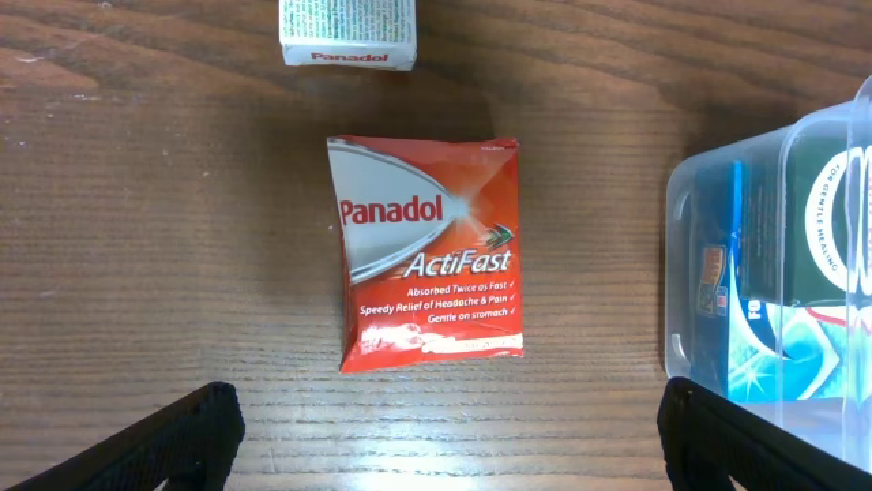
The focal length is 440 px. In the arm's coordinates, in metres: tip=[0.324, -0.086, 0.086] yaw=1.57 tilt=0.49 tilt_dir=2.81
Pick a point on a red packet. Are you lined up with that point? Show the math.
Red packet: pixel (425, 191)
Going straight down, the gripper lands at: (406, 344)
Gap right in the picture ≈ 0.006 m
Gap up in the picture ≈ 0.053 m
Picture right, in the arm's axes = (cos(yaw), sin(yaw)) = (cos(1.57), sin(1.57)) = (0.001, 1.000)
Picture up, in the arm's axes = (-sin(yaw), cos(yaw)) = (-1.000, 0.001)
Move = gap right × picture right + gap up × picture up = 0.006 × (0.001, 1.000) + 0.053 × (-1.000, 0.001) = (-0.053, 0.006) m
New position = tip + move = (0.324, -0.086) + (-0.053, 0.006) = (0.271, -0.080) m
Distance to move = √((-0.053)² + 0.006²) = 0.053 m
Lined up (within 0.02 m)? 0.053 ≥ 0.02, so no
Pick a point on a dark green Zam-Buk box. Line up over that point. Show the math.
Dark green Zam-Buk box: pixel (815, 227)
Going straight down, the gripper lands at: (406, 344)
Gap right in the picture ≈ 0.143 m
Gap up in the picture ≈ 0.043 m
Picture right, in the arm's axes = (cos(yaw), sin(yaw)) = (cos(1.57), sin(1.57)) = (0.001, 1.000)
Picture up, in the arm's axes = (-sin(yaw), cos(yaw)) = (-1.000, 0.001)
Move = gap right × picture right + gap up × picture up = 0.143 × (0.001, 1.000) + 0.043 × (-1.000, 0.001) = (-0.043, 0.143) m
New position = tip + move = (0.324, -0.086) + (-0.043, 0.143) = (0.281, 0.057) m
Distance to move = √((-0.043)² + 0.143²) = 0.149 m
Lined up to begin with (within 0.02 m)? 0.149 ≥ 0.02, so no
